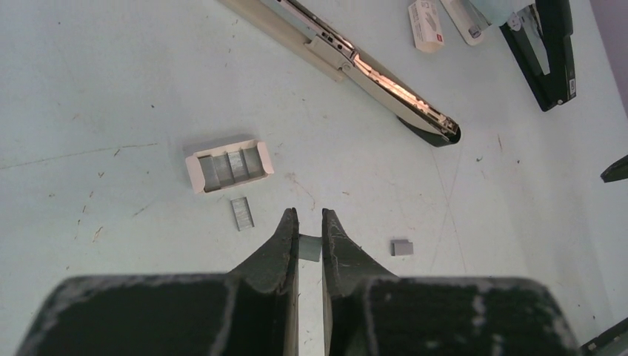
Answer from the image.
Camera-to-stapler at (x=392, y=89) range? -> 315 mm
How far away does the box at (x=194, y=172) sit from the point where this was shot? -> 244 mm
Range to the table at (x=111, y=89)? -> 245 mm
